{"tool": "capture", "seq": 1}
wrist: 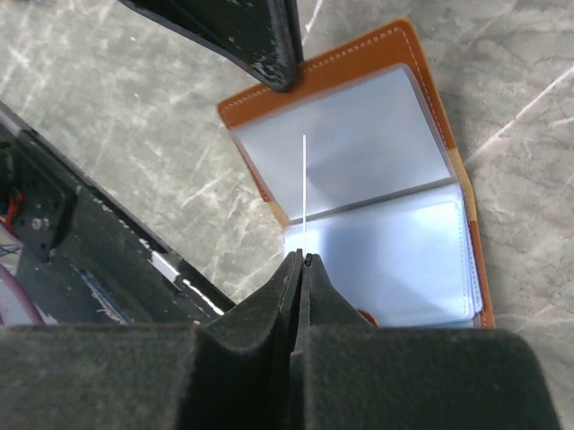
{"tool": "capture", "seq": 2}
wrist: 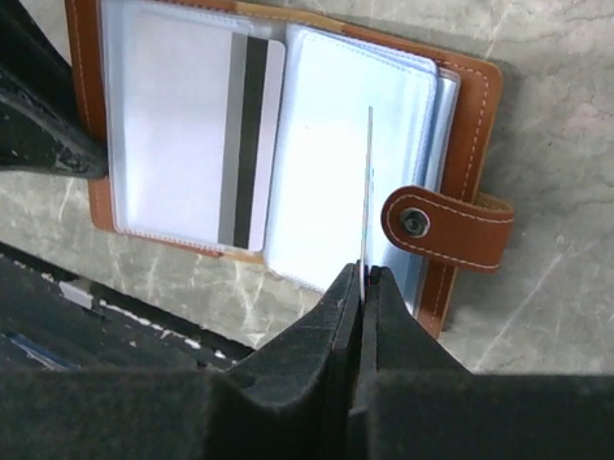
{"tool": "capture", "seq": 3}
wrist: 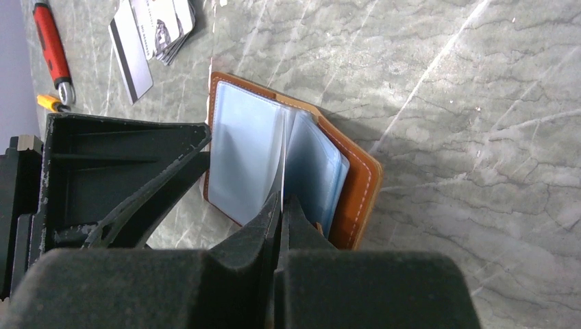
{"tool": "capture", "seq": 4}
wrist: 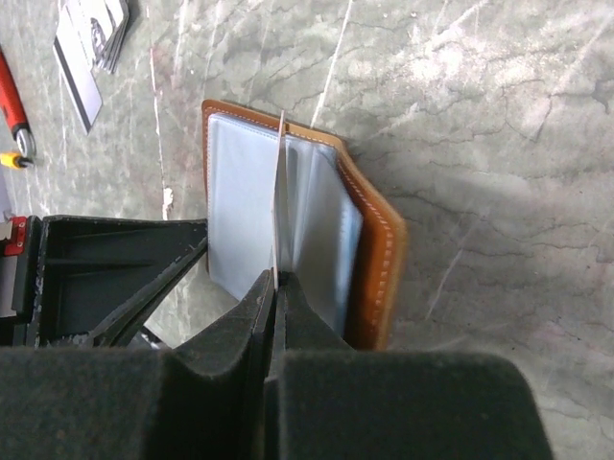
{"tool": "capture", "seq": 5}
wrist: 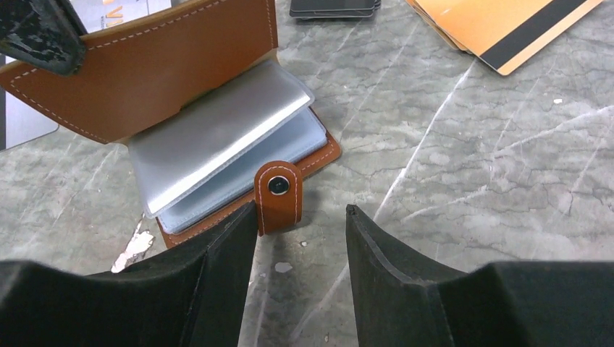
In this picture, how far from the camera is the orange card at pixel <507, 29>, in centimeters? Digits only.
18.2
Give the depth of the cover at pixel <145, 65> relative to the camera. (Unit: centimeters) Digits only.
12.3
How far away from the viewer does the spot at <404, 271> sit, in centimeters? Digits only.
7.2
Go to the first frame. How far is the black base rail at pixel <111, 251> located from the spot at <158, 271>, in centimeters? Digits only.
5.5
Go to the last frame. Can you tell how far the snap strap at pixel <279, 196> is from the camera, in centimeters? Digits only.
14.4
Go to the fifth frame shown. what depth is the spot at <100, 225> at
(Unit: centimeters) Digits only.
17.5
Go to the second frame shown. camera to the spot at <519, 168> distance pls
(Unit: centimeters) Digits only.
17.0
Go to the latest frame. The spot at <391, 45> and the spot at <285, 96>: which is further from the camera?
spot at <391, 45>
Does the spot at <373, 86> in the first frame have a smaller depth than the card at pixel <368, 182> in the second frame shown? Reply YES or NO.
YES.
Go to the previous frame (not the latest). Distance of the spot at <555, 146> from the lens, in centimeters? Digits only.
11.3
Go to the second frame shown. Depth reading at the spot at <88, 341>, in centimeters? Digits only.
36.1
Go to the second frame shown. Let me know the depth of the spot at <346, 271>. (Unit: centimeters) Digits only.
13.5
